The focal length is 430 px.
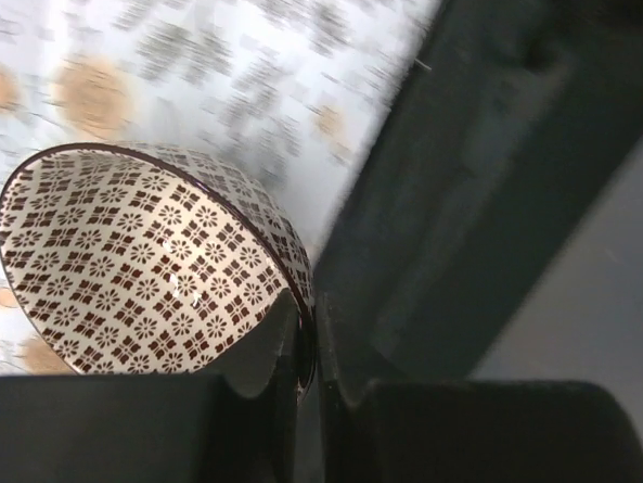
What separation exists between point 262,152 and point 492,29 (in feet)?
0.355

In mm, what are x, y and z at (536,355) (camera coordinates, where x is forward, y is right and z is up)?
(265, 134, -71)

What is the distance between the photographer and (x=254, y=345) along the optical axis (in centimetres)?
9.4

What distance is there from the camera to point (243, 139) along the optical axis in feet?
0.611

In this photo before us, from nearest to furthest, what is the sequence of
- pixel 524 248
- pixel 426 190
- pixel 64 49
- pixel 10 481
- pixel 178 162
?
pixel 10 481
pixel 178 162
pixel 64 49
pixel 426 190
pixel 524 248

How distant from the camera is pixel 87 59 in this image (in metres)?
0.165

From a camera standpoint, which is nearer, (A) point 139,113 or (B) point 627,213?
(A) point 139,113

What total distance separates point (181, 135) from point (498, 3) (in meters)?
0.140

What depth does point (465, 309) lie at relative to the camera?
9.53 inches

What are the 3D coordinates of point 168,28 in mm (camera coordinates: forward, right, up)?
(163, -59, 82)

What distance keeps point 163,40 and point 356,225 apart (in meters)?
0.116

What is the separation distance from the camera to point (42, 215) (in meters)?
0.140

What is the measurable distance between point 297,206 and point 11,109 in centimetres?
12.6

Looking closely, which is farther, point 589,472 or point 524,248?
point 524,248

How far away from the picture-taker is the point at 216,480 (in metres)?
0.047

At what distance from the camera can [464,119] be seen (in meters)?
0.192

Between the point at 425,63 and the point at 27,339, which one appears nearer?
the point at 425,63

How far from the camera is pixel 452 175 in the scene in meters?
0.204

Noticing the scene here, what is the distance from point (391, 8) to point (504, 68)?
2.20 inches

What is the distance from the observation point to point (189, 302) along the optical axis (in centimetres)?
17.6

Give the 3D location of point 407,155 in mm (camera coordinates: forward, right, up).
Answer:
(197, 39, 39)

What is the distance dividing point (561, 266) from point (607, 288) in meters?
0.037

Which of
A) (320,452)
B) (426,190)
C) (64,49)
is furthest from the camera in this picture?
(320,452)
